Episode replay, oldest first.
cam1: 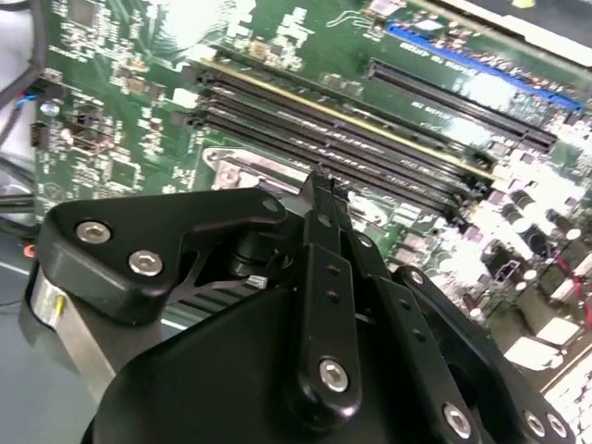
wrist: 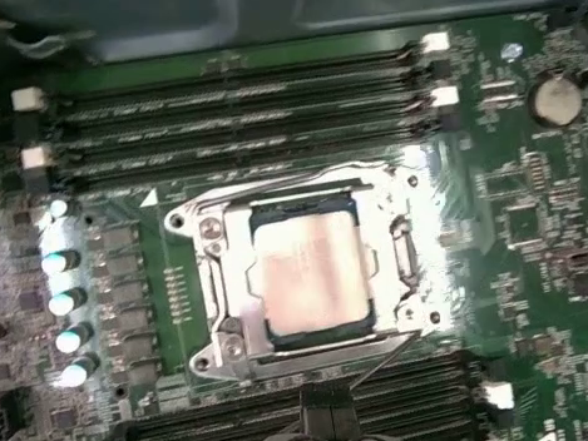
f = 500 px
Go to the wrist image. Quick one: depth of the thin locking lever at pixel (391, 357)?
19.8 centimeters
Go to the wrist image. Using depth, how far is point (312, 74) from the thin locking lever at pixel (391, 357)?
11.6 centimeters
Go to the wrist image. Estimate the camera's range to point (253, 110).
19.1 centimeters
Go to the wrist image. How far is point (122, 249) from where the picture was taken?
18.4 centimeters
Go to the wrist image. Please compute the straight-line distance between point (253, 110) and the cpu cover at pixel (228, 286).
6.7 centimeters
